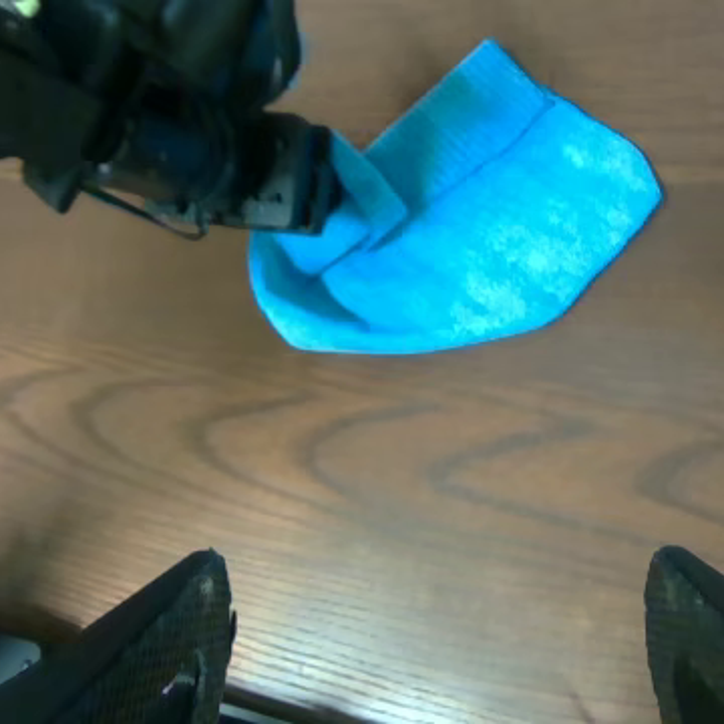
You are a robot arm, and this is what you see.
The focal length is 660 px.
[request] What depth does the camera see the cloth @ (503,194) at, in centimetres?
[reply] 48.0
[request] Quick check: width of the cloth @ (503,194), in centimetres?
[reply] 25.6
